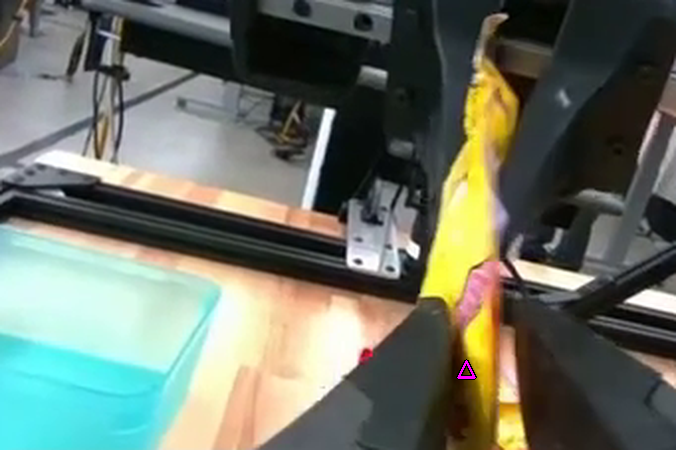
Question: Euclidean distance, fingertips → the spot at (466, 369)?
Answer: Around 1.4 cm.

